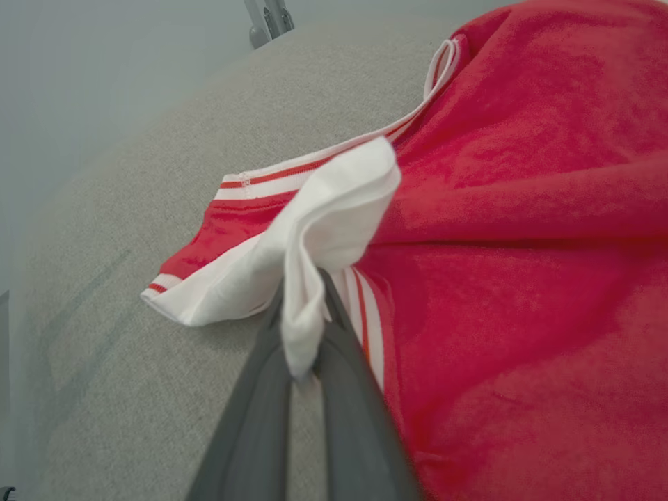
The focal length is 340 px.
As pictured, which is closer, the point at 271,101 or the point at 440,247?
the point at 440,247

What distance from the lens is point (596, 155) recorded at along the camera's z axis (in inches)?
6.24

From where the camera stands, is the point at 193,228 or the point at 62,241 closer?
the point at 193,228

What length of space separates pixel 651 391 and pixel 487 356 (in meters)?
0.041

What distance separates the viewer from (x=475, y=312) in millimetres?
127

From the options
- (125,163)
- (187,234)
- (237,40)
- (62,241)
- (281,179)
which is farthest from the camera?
(237,40)

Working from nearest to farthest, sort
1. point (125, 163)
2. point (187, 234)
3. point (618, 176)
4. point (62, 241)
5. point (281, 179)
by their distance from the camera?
point (618, 176)
point (281, 179)
point (187, 234)
point (62, 241)
point (125, 163)

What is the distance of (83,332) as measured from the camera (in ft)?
0.660

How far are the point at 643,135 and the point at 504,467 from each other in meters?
0.150

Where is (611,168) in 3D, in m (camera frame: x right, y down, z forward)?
(0.088, -0.026, 0.116)

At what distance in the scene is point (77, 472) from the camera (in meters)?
0.152

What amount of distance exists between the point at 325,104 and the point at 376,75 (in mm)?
48

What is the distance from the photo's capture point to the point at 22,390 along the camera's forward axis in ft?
0.652

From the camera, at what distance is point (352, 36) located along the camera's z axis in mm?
351

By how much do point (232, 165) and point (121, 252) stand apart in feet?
0.341

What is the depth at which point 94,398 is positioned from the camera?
0.172 metres

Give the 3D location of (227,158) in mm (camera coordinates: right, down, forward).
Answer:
(-83, -72, 261)

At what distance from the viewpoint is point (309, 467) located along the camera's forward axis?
0.409 feet

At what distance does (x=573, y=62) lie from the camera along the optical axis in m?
0.166

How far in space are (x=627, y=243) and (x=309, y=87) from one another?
25.3cm

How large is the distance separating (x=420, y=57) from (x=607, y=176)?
215mm

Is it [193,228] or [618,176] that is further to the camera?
[193,228]

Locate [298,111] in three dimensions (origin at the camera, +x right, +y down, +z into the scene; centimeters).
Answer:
(-2.9, -11.2, 27.4)
